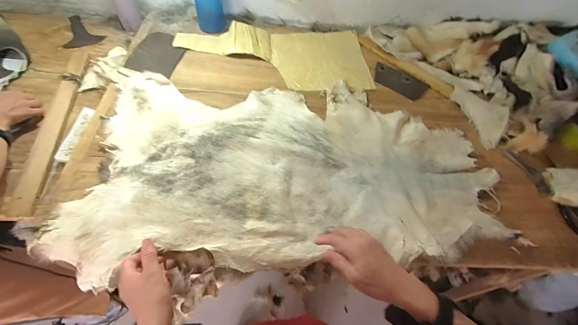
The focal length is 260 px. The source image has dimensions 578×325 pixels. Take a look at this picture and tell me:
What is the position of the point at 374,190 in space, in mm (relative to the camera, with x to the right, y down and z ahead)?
(187, 62, 564)

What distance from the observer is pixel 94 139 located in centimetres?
56.0

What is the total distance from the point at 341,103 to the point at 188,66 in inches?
17.25

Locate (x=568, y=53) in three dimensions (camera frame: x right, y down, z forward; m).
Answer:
(0.798, -0.310, 0.732)

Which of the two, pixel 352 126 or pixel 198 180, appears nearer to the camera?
pixel 198 180

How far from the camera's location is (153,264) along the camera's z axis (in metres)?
0.400

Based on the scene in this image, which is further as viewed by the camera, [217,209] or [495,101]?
[495,101]

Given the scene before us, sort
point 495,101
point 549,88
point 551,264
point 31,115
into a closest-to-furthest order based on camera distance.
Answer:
point 551,264
point 31,115
point 549,88
point 495,101

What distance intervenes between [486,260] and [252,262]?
0.466 m

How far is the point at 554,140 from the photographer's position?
694 mm

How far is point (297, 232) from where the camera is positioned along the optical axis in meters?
0.494

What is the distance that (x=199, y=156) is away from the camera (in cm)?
57.1

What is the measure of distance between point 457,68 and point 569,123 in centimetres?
31.9

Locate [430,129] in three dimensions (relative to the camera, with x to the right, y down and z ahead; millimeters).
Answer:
(375, -87, 681)

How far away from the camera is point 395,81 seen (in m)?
0.793

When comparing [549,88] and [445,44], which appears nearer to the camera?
[549,88]

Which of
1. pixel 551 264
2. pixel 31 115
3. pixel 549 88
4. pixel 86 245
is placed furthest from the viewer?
pixel 549 88

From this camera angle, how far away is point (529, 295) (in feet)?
4.444

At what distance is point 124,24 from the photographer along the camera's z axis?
31.70 inches

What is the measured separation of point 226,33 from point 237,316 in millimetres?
1258

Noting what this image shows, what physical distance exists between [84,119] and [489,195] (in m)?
0.971

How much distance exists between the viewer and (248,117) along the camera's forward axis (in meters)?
0.639

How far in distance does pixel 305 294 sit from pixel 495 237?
1016 mm
